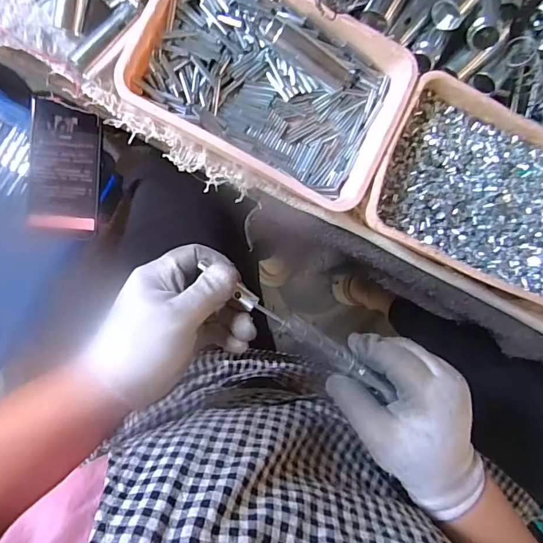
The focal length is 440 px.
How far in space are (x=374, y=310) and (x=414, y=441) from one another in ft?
1.986

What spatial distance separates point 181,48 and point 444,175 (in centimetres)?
23.6

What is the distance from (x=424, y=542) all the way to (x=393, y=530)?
0.021 m

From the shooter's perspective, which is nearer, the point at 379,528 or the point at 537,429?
the point at 379,528

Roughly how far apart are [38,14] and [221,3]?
0.139 m

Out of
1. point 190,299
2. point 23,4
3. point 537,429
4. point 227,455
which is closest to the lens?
point 227,455

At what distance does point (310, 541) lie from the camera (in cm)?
23.7

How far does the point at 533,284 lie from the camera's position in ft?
1.250

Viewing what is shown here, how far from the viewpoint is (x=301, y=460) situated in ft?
0.998

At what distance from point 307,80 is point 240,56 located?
5.7 centimetres

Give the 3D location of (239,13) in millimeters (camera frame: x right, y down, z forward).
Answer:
(-25, -198, 330)

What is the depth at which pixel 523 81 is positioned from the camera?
0.389 meters

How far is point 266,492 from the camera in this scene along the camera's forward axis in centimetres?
25.4

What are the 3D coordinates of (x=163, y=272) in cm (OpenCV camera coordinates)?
(-7.5, 0.0, 30.7)

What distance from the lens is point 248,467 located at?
0.254 metres

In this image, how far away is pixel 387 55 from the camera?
0.341m

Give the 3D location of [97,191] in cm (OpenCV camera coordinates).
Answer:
(-19.5, -9.0, 48.8)

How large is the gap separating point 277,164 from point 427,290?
176mm

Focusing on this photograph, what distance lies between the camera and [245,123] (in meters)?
0.350

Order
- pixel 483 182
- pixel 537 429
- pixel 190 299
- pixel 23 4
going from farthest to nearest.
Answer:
pixel 537 429 → pixel 483 182 → pixel 23 4 → pixel 190 299

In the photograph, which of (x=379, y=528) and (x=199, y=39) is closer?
(x=379, y=528)

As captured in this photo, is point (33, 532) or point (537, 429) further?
point (537, 429)

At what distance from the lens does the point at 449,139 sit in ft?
1.218
